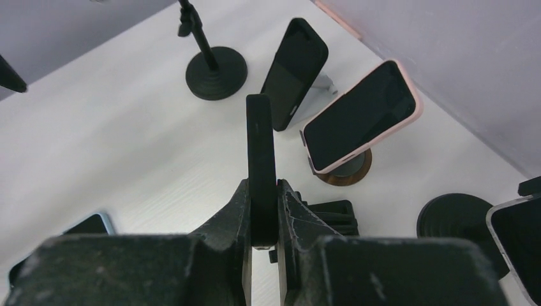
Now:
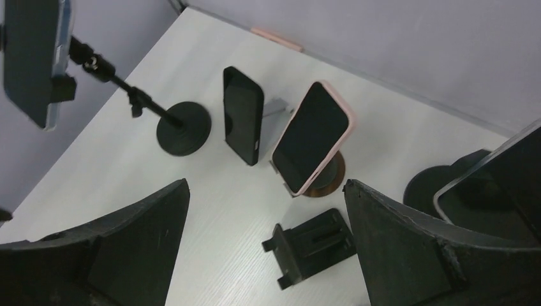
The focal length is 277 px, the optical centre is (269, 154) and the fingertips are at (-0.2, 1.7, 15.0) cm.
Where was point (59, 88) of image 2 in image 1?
out of view
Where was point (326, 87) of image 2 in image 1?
[400, 68]
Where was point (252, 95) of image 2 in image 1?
[314, 55]
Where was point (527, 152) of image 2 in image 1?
out of view
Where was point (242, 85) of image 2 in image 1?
[306, 41]
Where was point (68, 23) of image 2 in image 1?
out of view
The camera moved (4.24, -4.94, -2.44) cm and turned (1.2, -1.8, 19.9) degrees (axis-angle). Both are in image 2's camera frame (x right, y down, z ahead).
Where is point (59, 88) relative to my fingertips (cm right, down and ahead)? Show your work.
Same point in image 1: out of view, so can't triangulate
Depth by eye ≈ 25.7 cm
Right of the camera ≈ -19.8 cm
Down from the camera ≈ -6.2 cm
Offset = (right, down, depth) − fingertips = (-19.8, -6.2, 25.7) − (-0.2, 1.7, 15.0) = (-19.6, -7.9, 10.7) cm
Between the fingers? no
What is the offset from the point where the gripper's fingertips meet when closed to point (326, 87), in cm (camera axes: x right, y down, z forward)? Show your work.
Same point in image 1: (400, 68)
Lens distortion: small
With the camera's turn undone = (400, 68) rotated by (-1.2, 1.8, -19.9) degrees = (373, 32)
Disparity in y = 32 − 87 = -55 px
Pixels from centre = 32 − 154 = -122 px
Depth = (focal length × move down − pixels from centre × move ahead) ÷ disparity = (277 × (-4.94) − (-122) × (-2.44)) ÷ (-55) = (-1368.38 − 297.68) ÷ (-55) = -1666.06 ÷ (-55) = 30.3 cm
Right of the camera = (x − centre x) × depth ÷ focal length = (326 − 269) × 30.3 ÷ 277 = 6.2 cm
Down from the camera = (y − centre y) × depth ÷ focal length = (87 − 154) × 30.3 ÷ 277 = -7.3 cm
Offset = (right, down, depth) − fingertips = (6.2, -7.3, 30.3) − (-0.2, 1.7, 15.0) = (6.4, -9.0, 15.3) cm
Between the fingers? no
